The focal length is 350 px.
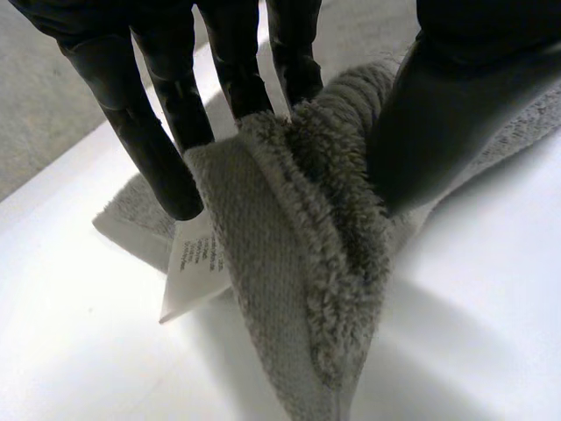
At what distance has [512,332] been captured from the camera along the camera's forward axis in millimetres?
148

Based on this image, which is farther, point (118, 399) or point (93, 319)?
point (93, 319)

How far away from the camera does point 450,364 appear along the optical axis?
146mm

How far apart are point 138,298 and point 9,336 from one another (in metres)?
0.12

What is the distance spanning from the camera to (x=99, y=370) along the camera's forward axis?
0.20m

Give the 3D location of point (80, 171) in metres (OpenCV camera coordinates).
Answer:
(-0.270, -0.056, 0.459)

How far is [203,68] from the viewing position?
1.833ft

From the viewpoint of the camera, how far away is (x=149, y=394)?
0.587ft

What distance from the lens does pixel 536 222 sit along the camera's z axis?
177 mm

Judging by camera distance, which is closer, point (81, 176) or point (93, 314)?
point (93, 314)

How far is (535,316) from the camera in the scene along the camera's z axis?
150mm

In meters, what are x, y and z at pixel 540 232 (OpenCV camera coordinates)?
(0.131, 0.010, 0.173)

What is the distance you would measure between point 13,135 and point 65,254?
0.36 m

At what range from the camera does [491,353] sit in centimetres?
14.5

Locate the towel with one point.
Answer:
(299, 245)

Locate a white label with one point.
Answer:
(197,264)

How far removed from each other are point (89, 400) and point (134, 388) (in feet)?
0.10

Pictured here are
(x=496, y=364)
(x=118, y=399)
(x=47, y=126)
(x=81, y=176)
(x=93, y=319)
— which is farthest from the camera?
(x=47, y=126)

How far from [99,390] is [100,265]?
105 mm
